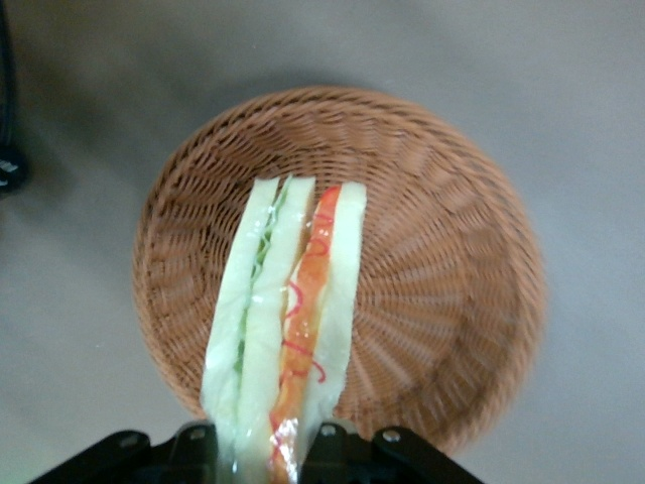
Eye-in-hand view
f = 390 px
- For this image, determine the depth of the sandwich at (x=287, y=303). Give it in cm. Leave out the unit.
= 13.1
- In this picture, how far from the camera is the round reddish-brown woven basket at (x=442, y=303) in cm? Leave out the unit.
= 31.1
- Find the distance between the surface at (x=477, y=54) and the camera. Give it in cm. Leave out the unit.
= 27.7
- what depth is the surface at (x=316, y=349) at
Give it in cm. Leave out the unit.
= 12.4
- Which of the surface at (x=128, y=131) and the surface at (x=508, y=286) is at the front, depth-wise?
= surface at (x=508, y=286)
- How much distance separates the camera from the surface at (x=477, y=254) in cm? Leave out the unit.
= 28.9
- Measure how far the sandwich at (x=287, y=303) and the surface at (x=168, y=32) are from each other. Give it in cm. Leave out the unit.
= 27.9
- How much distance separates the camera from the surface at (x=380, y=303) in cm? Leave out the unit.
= 32.1
